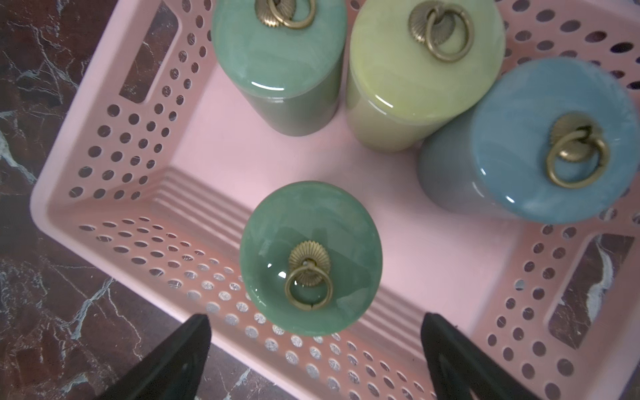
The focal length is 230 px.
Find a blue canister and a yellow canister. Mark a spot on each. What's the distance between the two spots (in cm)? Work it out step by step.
Blue canister: pixel (554, 145), depth: about 10.2 cm
Yellow canister: pixel (415, 76), depth: about 11.3 cm
Difference in the image plane: about 6.8 cm
Depth difference = 11.3 - 10.2 = 1.1 cm
Total distance = sqrt(difference in the image plane^2 + depth difference^2) = sqrt(6.8^2 + 1.1^2) = 6.9 cm
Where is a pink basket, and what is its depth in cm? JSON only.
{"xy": [103, 145], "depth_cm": 15.9}
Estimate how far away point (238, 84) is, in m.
0.131
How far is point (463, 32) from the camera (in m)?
0.108
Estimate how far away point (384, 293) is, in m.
0.202
